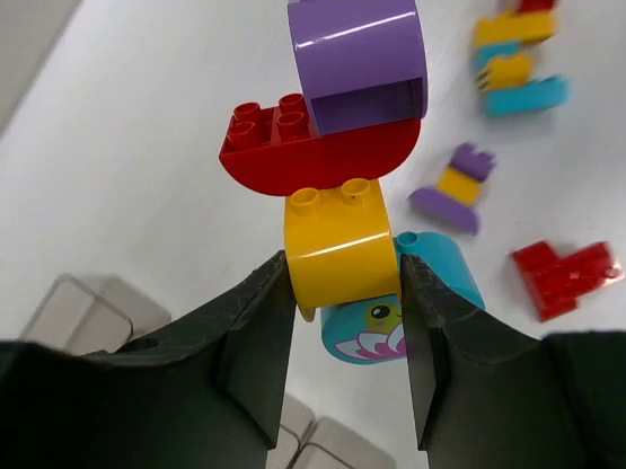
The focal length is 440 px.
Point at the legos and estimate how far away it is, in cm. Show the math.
Location: (338, 241)
Edges: (326, 189), (351, 301)
Apparent size = sqrt((351 - 326)^2 + (301 - 189)^2) = 115 px
Physical size: about 3.7 cm
Distance from the camera = focal length * physical size / apparent size = 440 * 3.7 / 115 = 14.2 cm
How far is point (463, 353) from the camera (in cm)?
6.5
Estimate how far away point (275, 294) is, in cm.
11.2
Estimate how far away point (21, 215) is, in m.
0.425
